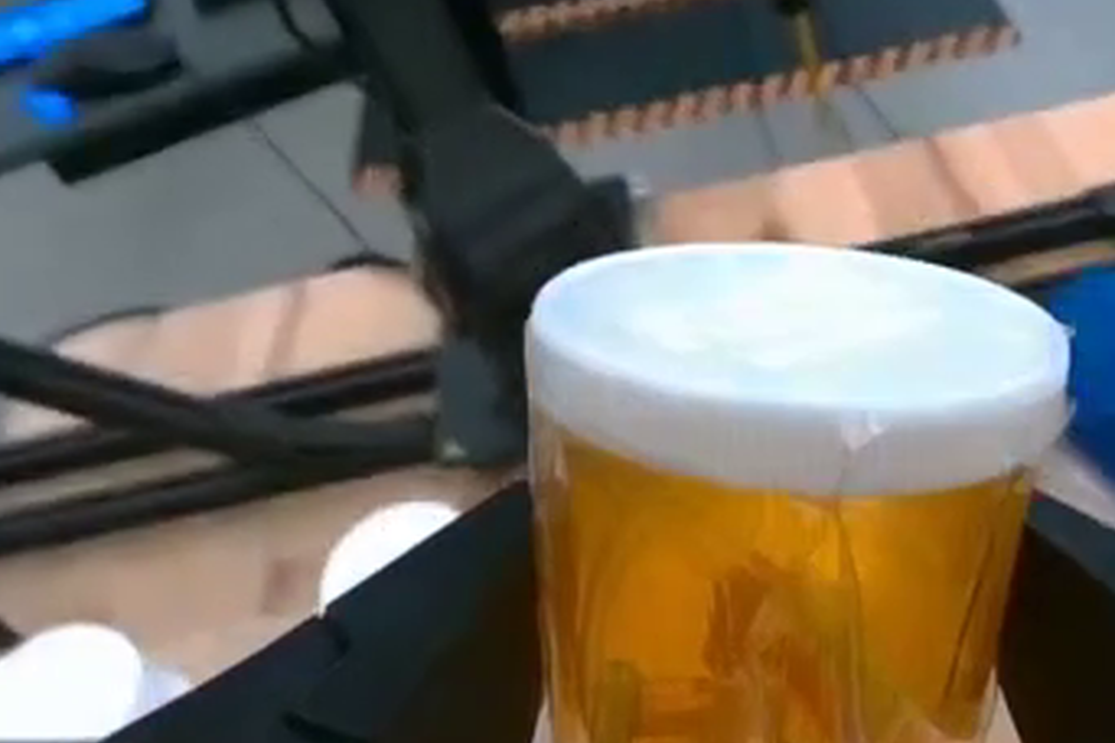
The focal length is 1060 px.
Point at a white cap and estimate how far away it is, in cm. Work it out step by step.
Pixel: (774, 366)
Edges: (529, 369), (1064, 369)
Size in the image = 1064 - 529 = 535 px
True size: about 4.4 cm
Depth = focal length * true size / size in the image = 1060 * 4.4 / 535 = 8.7 cm
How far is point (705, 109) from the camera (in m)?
2.24
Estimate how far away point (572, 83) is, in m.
2.38
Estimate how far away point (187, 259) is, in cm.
216.3
